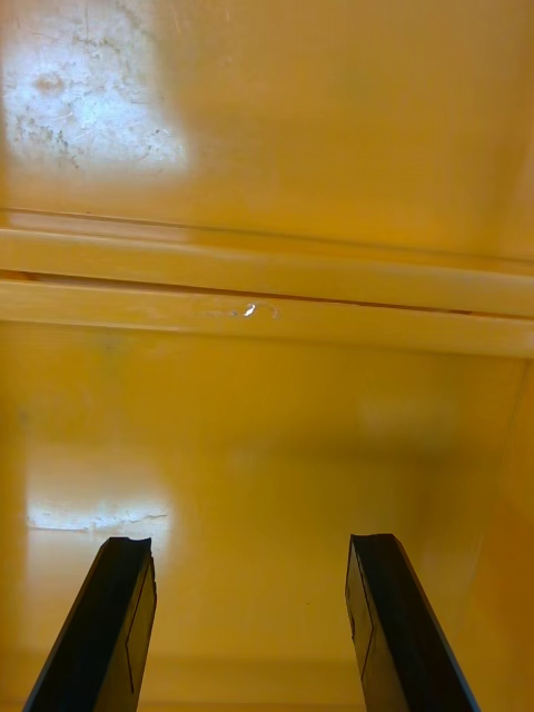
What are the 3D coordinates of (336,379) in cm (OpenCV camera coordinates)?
(4.3, 1.9, 23.5)

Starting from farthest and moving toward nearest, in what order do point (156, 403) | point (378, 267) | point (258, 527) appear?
point (258, 527)
point (156, 403)
point (378, 267)

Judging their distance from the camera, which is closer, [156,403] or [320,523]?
[156,403]

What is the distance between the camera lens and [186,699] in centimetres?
29.1

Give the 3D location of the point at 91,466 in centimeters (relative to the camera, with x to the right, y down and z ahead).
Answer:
(-9.2, 6.8, 24.4)

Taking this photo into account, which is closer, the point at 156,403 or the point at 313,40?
the point at 313,40

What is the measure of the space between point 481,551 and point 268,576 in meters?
0.13

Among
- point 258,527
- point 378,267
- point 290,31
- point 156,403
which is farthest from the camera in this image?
point 258,527

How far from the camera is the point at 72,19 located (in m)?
0.19

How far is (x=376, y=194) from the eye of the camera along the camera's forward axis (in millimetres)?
210

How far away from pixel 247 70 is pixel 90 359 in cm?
15.8

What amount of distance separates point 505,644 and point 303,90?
329mm

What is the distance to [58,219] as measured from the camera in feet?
0.69

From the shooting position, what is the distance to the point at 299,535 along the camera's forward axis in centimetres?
26.0

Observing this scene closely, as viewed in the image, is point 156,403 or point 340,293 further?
point 156,403

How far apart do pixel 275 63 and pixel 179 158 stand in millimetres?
60

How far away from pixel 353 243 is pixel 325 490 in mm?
139

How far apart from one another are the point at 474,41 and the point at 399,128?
4.8 cm

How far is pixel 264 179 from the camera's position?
0.21 m

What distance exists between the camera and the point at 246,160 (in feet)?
0.67

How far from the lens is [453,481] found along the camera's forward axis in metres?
0.25

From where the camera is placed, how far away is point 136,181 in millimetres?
206

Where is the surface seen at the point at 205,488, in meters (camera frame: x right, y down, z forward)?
(-0.029, 0.082, 0.249)
